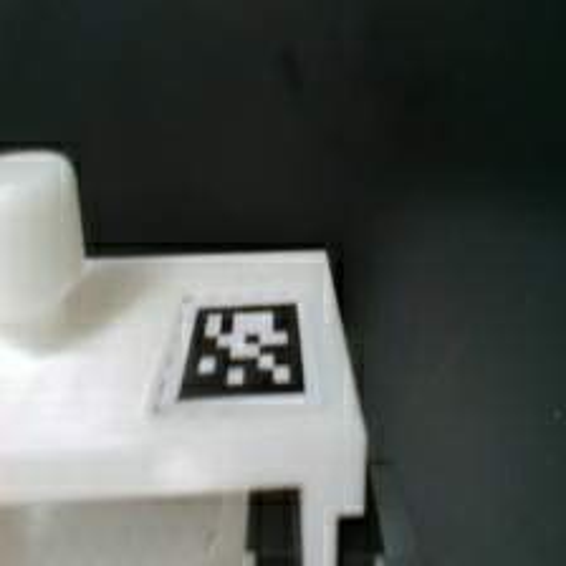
Prompt: Depth to the spot at (430, 471), please. [cm] Tell me briefly.
Response: From the lens, the spot at (430, 471) is about 10.8 cm away.

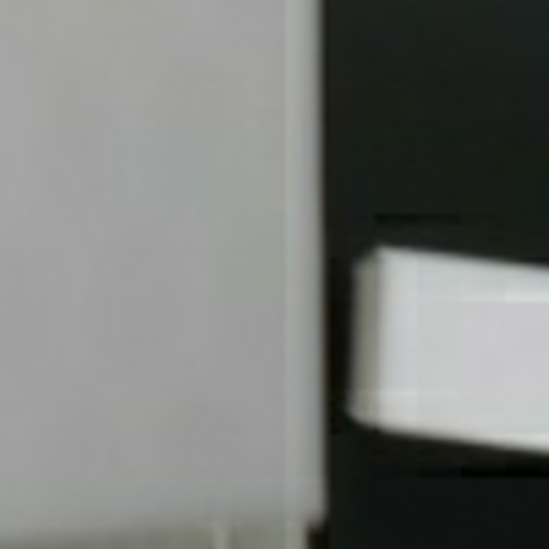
Prompt: Depth to the spot at (409, 535), please. [cm] Tell me briefly.
Response: From the lens, the spot at (409, 535) is about 20.8 cm away.

